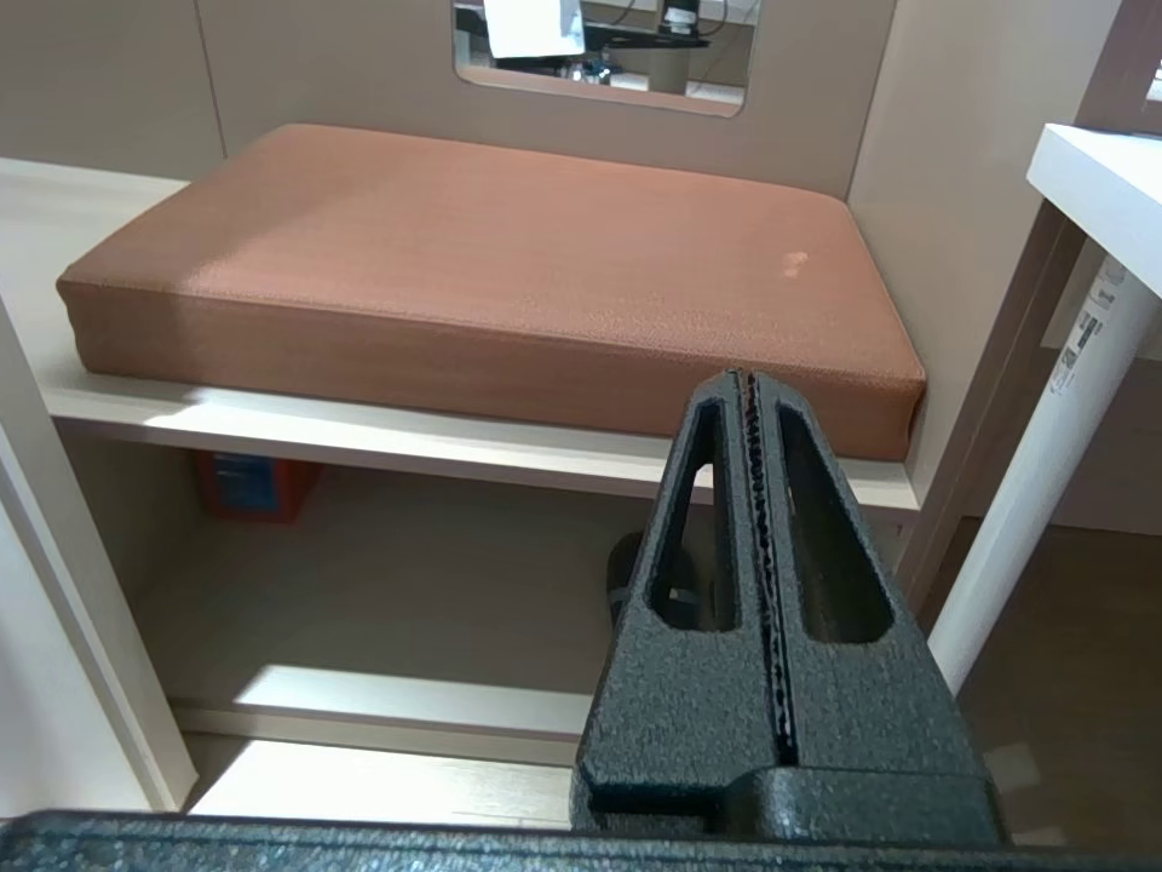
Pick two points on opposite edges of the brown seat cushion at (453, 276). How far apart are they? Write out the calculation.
Actual span ≈ 65.1 cm
Edges: (109, 238), (901, 326)
Span in the image = √((901 − 109)² + (326 − 238)²) = 797 px
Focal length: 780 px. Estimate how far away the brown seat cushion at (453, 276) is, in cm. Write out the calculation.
Depth = focal length × actual span ÷ span in the image = 780 × 65.1 ÷ 797 = 63.7 cm
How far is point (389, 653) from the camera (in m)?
0.847
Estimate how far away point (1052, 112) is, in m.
0.468
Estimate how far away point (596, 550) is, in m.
0.993
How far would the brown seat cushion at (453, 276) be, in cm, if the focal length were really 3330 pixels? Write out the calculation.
Depth = focal length × actual span ÷ span in the image = 3330 × 65.1 ÷ 797 = 272.0 cm
